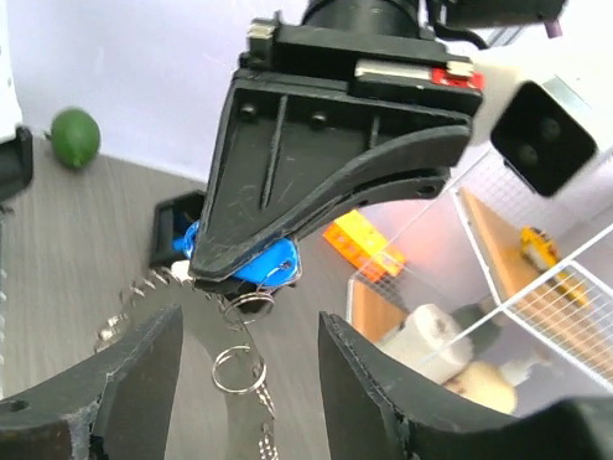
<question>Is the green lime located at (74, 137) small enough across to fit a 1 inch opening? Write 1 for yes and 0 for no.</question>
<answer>0</answer>
